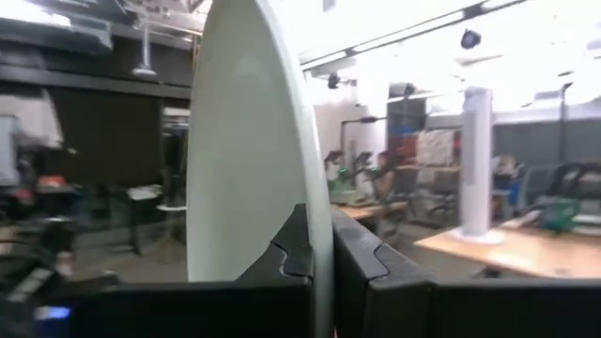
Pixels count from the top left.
closest to lens, the surface at (364, 65) or the surface at (459, 245) ... the surface at (459, 245)
lens-to-surface at (559, 266) distance ... 1.39 m
the surface at (412, 115) distance from the surface at (141, 268) ... 4.01 m
deeper object, the surface at (412, 115) vs the surface at (141, 268) ... the surface at (412, 115)
the surface at (326, 129) camera distance ... 4.70 m
